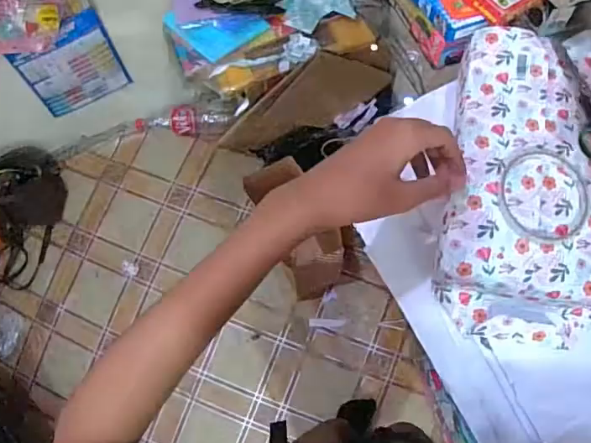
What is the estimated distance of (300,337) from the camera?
1408 millimetres

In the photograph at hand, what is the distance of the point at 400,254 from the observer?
1.686ft

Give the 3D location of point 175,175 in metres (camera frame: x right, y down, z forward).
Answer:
(-0.378, -0.149, 1.595)

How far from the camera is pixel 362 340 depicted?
141.9 cm

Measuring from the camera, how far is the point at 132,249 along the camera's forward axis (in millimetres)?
1538

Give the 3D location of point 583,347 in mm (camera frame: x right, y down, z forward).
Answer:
(276, 117, 430)

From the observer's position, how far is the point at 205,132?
1.61m

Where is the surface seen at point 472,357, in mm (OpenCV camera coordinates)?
(168, 128, 458)

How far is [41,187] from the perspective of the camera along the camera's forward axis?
1.53 m

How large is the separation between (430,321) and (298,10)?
806mm

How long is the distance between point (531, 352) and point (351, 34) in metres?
0.89

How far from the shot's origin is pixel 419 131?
1.159 feet

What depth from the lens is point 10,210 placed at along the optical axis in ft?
4.83

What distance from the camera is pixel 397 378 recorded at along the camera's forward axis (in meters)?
1.39
